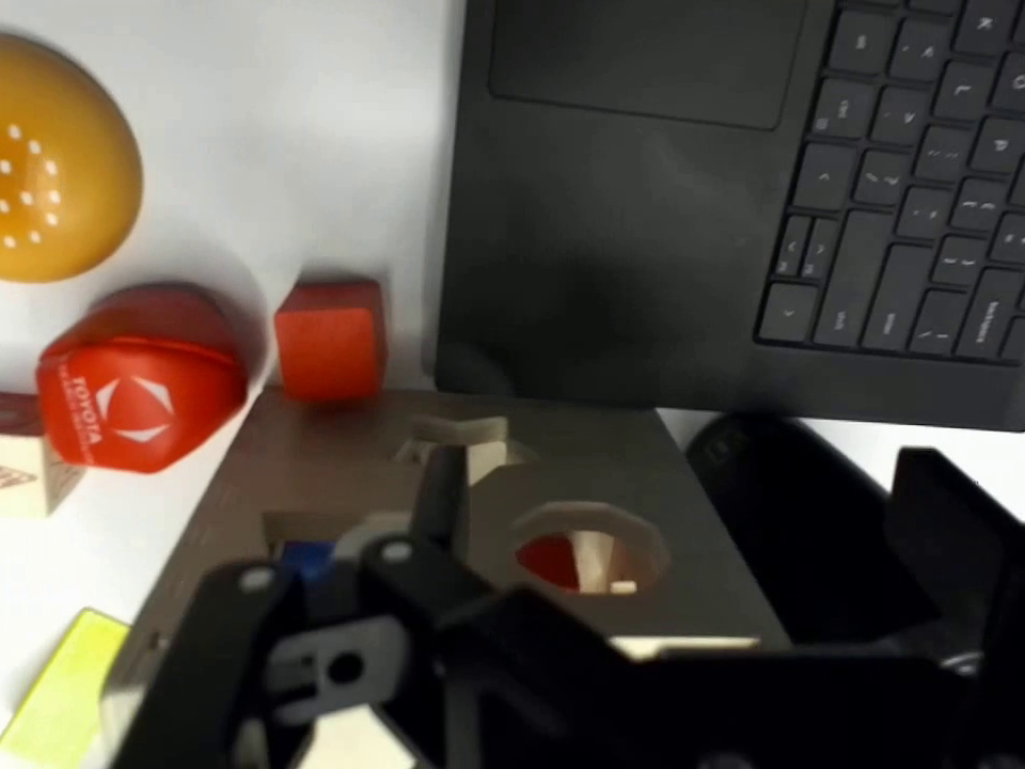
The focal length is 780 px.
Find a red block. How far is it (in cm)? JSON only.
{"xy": [331, 316], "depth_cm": 23.0}
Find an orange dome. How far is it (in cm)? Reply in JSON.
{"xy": [8, 163], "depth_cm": 21.6}
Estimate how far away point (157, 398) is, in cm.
22.0
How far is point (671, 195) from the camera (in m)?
0.25
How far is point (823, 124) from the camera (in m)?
0.24
